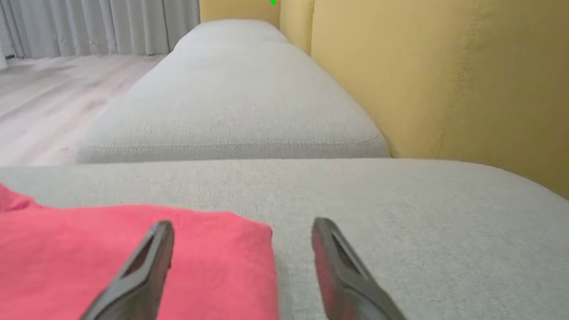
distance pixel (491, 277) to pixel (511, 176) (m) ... 0.242
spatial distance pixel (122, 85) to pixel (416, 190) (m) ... 2.302
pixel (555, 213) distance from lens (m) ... 0.350
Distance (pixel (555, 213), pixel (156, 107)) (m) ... 0.587
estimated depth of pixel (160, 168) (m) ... 0.371
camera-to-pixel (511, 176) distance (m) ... 0.440
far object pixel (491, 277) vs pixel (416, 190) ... pixel (416, 190)
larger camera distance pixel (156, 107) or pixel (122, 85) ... pixel (122, 85)
